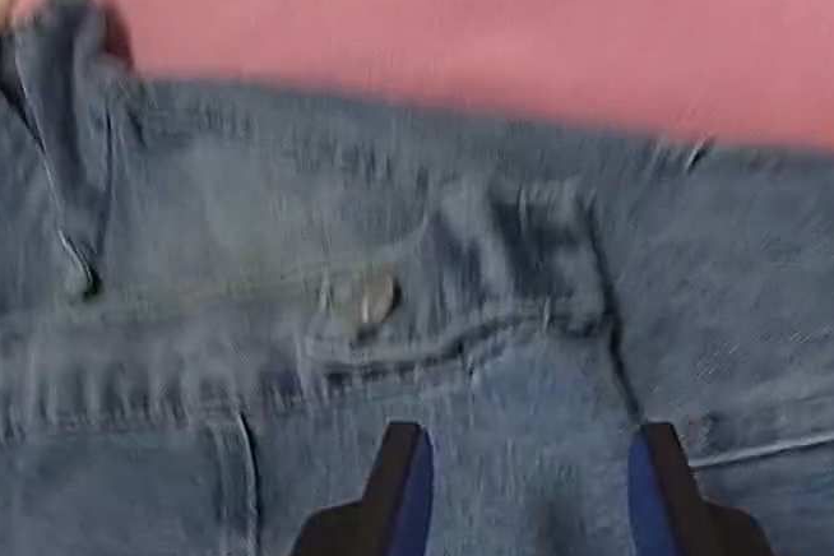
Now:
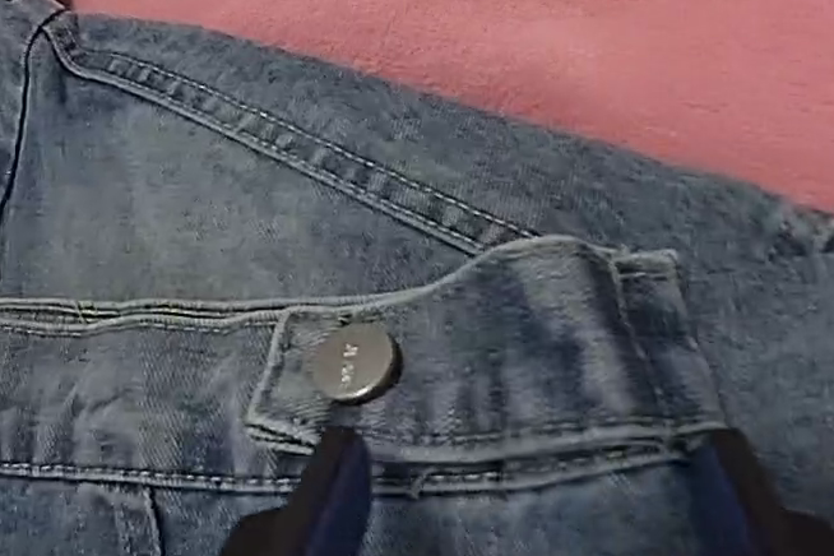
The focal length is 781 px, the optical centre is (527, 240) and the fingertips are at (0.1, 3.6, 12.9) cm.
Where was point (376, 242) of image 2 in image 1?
[386, 209]
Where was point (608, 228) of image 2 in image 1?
[541, 172]
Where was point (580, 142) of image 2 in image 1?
[518, 117]
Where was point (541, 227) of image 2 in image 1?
[494, 177]
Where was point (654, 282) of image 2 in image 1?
[567, 200]
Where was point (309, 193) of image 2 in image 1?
[336, 183]
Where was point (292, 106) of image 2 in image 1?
[317, 122]
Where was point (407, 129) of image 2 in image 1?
[399, 126]
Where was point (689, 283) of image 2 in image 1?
[594, 202]
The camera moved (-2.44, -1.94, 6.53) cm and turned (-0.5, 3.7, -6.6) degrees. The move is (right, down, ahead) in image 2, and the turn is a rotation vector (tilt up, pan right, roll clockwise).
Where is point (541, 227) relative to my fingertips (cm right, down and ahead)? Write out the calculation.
In image 1: (494, 177)
Lens distortion: small
Corrected for the turn = (494, 177) rotated by (0.5, -3.7, 6.6) degrees = (451, 164)
Disparity in x = 451 − 541 = -90 px
Pixels from centre = 451 − 527 = -76 px
Depth = (focal length × move right − pixels from centre × move ahead) / disparity = (781 × (-2.44) − (-76) × 6.53) / (-90) = (-1905.64 − (-496.28)) / (-90) = -1409.36 / (-90) = 15.7 cm
Right of the camera = (x − centre x) × depth / focal length = (541 − 527) × 15.7 / 781 = 0.3 cm
Down from the camera = (y − centre y) × depth / focal length = (227 − 240) × 15.7 / 781 = -0.3 cm
Offset = (right, down, depth) − fingertips = (0.3, -0.3, 15.7) − (0.1, 3.6, 12.9) = (0.2, -3.9, 2.8) cm
Between the fingers? no
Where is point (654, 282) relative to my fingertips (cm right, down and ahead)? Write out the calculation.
In image 1: (567, 200)
Lens distortion: small
Corrected for the turn = (567, 200) rotated by (0.5, -3.7, 6.6) degrees = (521, 195)
Disparity in x = 521 − 654 = -133 px
Pixels from centre = 521 − 527 = -6 px
Depth = (focal length × move right − pixels from centre × move ahead) / disparity = (781 × (-2.44) − (-6) × 6.53) / (-133) = (-1905.64 − (-39.18)) / (-133) = -1866.46 / (-133) = 14.0 cm
Right of the camera = (x − centre x) × depth / focal length = (654 − 527) × 14.0 / 781 = 2.3 cm
Down from the camera = (y − centre y) × depth / focal length = (282 − 240) × 14.0 / 781 = 0.8 cm
Offset = (right, down, depth) − fingertips = (2.3, 0.8, 14.0) − (0.1, 3.6, 12.9) = (2.2, -2.8, 1.1) cm
Between the fingers? no
